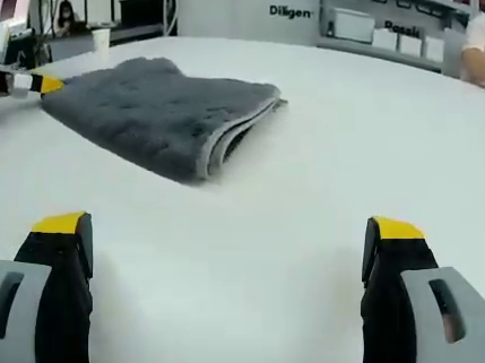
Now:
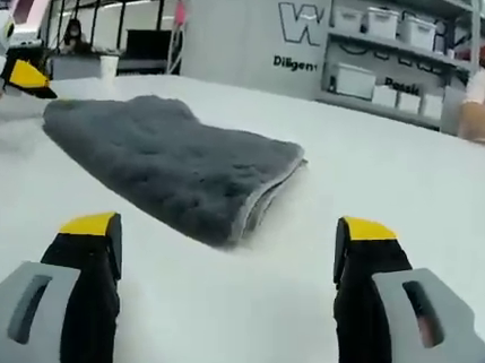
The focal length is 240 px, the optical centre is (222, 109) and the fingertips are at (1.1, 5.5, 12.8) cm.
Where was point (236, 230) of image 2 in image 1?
[201, 166]
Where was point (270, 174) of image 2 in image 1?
[237, 114]
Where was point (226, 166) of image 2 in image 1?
[198, 110]
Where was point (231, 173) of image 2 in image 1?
[199, 115]
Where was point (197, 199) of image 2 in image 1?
[167, 141]
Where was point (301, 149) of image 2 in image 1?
[277, 90]
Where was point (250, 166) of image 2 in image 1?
[220, 108]
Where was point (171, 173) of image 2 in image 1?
[146, 122]
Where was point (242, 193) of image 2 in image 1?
[205, 132]
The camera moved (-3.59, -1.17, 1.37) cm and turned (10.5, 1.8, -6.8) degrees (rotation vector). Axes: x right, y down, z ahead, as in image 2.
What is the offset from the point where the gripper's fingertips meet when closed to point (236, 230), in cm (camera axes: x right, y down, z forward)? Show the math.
Same point in image 1: (201, 166)
Lens distortion: noticeable, but triangulation still works here
Corrected for the turn = (201, 166) rotated by (-10.5, -1.8, 6.8) degrees = (182, 212)
Shift in x = 182 - 236 = -54 px
Pixels from centre = 182 - 222 = -40 px
Depth = (focal length · move right - pixels from centre · move ahead) / shift = (240 · (-3.59) - (-40) · 1.37) / (-54) = (-861.6 - (-54.8)) / (-54) = -806.8 / (-54) = 14.9 cm
Right of the camera ≈ 1.0 cm
Down from the camera ≈ 8.2 cm
From the fingertips = (right, down, depth) - fingertips = (1.0, 8.2, 14.9) - (1.1, 5.5, 12.8) = (-0.1, 2.7, 2.1) cm
If I closed now, would that point be between the fingertips? no
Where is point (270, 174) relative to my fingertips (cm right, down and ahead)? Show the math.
Same point in image 1: (237, 114)
Lens distortion: small
Corrected for the turn = (237, 114) rotated by (-10.5, -1.8, 6.8) degrees = (226, 160)
Shift in x = 226 - 270 = -44 px
Pixels from centre = 226 - 222 = 4 px
Depth = (focal length · move right - pixels from centre · move ahead) / shift = (240 · (-3.59) - 4 · 1.37) / (-44) = (-861.6 - 5.48) / (-44) = -867.08 / (-44) = 19.7 cm
Right of the camera ≈ 4.2 cm
Down from the camera ≈ 5.6 cm
From the fingertips = (right, down, depth) - fingertips = (4.2, 5.6, 19.7) - (1.1, 5.5, 12.8) = (3.1, 0.1, 6.9) cm
If I closed now, would that point be between the fingertips? no
